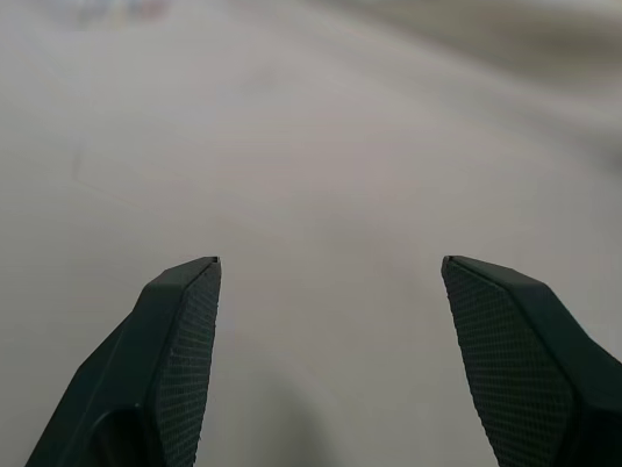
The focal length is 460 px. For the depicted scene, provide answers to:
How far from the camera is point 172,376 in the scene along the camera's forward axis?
2.57 inches

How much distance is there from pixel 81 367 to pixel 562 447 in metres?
0.066

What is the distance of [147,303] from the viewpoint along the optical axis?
7.2 cm

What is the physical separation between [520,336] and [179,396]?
53mm

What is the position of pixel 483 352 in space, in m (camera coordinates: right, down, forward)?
(0.032, 0.022, 0.085)

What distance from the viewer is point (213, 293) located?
0.094 metres

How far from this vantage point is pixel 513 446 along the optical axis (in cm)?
7.3

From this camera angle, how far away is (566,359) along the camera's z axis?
0.064 metres

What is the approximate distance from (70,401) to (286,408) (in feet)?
0.233

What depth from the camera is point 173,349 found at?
0.066 m

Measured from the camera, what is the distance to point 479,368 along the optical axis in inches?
3.39

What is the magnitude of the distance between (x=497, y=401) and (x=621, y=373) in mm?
22

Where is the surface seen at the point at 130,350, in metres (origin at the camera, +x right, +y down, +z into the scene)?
(-0.026, 0.017, 0.064)

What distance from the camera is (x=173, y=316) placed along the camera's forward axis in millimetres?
70

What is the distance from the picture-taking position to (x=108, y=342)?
65 millimetres

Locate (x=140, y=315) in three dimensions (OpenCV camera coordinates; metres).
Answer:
(-0.027, 0.013, 0.070)
